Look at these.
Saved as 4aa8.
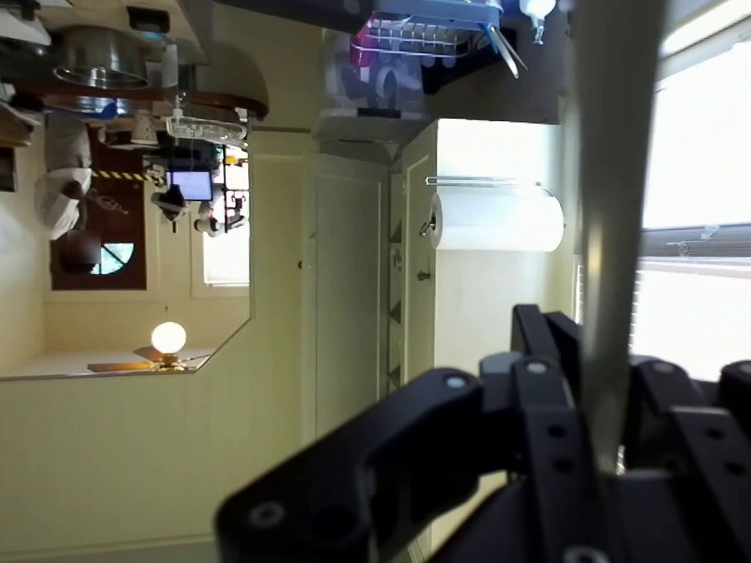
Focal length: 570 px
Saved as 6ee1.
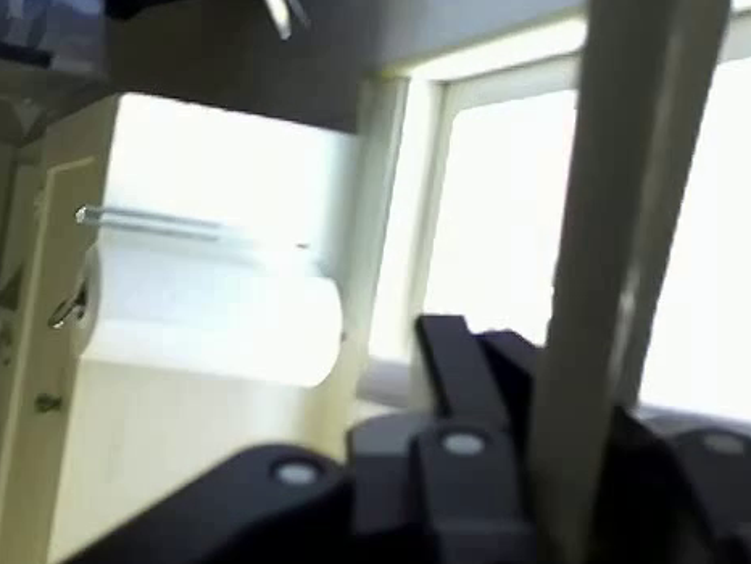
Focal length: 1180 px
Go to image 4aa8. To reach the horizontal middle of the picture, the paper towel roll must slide left.
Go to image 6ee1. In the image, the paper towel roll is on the left.
